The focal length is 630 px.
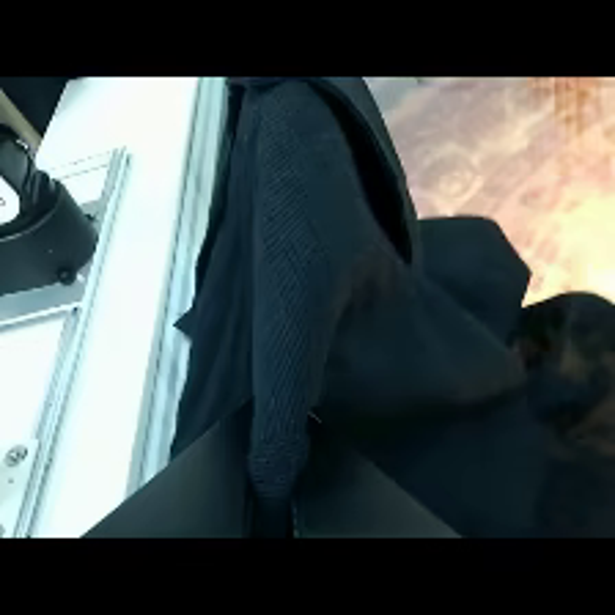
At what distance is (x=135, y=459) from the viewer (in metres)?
0.533

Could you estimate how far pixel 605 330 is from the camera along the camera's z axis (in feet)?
1.494

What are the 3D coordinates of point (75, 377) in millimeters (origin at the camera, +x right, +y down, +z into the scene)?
(-189, 36, 623)

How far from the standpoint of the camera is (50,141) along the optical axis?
1019 millimetres

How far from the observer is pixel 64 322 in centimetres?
68.1

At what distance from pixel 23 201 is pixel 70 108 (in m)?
0.528

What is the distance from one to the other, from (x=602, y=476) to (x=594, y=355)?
0.092 metres

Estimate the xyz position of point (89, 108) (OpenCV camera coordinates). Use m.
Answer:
(-0.297, -0.390, 1.056)

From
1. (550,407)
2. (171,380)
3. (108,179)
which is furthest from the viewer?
(108,179)

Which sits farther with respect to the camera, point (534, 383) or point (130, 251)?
point (130, 251)

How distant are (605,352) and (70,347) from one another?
0.489 meters

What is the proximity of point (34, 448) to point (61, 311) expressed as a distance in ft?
0.603

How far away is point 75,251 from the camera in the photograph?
71.3cm

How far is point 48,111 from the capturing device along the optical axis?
1147 millimetres

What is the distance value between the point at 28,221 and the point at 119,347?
16.5cm

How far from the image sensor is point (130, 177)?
0.858 meters

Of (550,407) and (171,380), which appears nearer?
(550,407)

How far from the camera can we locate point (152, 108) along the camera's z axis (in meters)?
0.977

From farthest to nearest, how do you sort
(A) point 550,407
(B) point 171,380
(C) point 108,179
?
(C) point 108,179 > (B) point 171,380 > (A) point 550,407

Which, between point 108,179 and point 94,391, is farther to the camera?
point 108,179

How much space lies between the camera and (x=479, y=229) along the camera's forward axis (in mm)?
536

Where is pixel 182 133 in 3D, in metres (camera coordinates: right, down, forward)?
(-0.119, -0.295, 0.893)

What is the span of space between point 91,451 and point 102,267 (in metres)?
0.256
